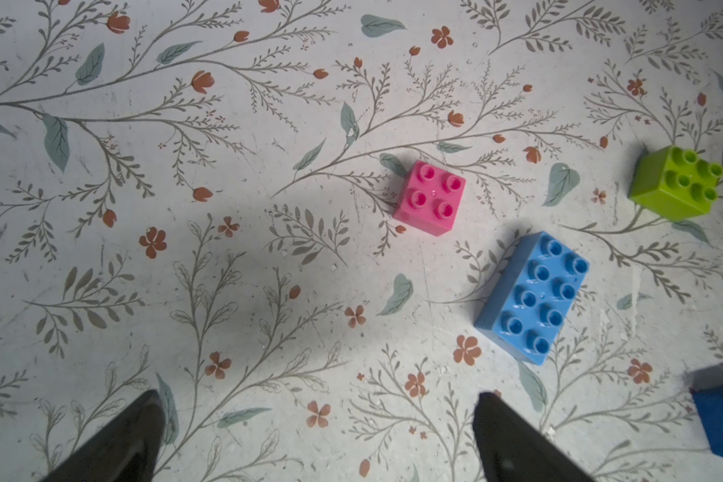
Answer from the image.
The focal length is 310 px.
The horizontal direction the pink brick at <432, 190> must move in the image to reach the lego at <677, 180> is right.
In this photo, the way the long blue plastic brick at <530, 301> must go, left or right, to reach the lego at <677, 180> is right.
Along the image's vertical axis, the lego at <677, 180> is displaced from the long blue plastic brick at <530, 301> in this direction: up.
